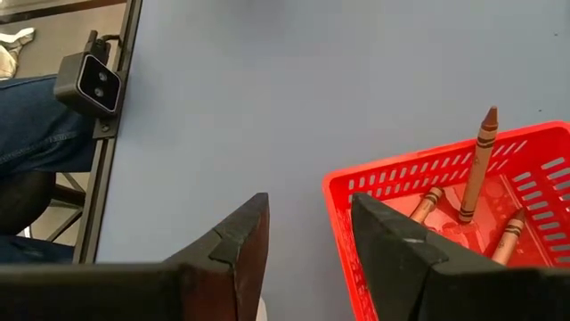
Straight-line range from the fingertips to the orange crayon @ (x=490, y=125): 12 centimetres.
